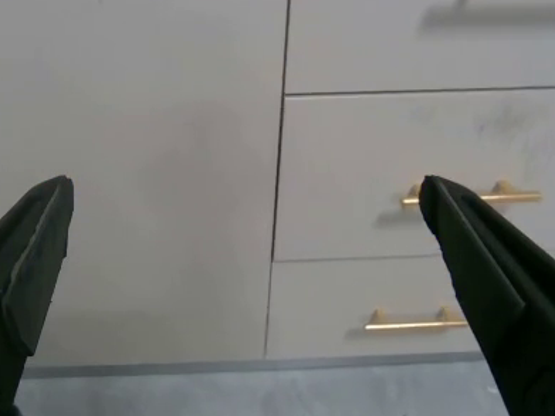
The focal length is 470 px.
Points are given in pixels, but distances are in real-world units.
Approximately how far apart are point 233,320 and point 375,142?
258mm

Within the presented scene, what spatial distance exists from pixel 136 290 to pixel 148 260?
1.86 inches

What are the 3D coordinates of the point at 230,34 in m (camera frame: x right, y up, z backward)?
(-0.035, 0.126, -0.333)

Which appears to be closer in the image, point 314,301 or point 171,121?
point 171,121

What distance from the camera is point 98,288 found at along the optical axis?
18.75 inches

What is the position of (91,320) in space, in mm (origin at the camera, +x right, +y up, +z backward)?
(-213, -128, -506)

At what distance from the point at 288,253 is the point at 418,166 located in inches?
5.75

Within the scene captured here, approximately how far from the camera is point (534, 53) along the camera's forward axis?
1.251 feet

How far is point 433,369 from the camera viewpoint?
0.660m

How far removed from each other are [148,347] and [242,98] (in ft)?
1.114

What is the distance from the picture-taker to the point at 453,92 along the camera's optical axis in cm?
39.0

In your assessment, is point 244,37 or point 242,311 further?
point 242,311

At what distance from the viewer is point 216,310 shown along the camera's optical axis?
51.6 cm

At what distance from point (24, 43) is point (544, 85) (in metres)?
0.405

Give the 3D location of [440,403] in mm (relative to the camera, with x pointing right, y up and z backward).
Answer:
(210, -257, -645)

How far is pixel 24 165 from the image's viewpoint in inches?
14.73

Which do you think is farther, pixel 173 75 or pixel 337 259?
pixel 337 259

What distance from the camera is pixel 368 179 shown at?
430 millimetres

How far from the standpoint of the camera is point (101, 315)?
504 mm

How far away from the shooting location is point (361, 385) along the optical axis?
0.654 m

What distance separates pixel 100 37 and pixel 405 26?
0.222m
